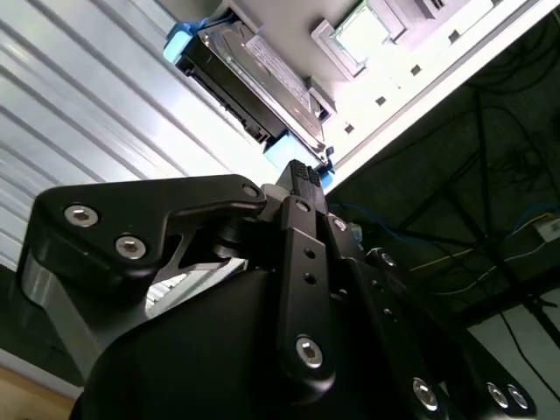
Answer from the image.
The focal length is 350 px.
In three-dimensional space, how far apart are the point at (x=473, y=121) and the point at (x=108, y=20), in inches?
Approximately 46.4 in.

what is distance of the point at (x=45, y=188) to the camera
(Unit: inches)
Approximately 15.9 in.

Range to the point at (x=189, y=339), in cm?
Approximately 6.4 cm.

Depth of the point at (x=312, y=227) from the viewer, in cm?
Approximately 11.9 cm.

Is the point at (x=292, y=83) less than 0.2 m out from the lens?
Nope.

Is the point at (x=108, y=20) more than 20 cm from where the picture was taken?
Yep.

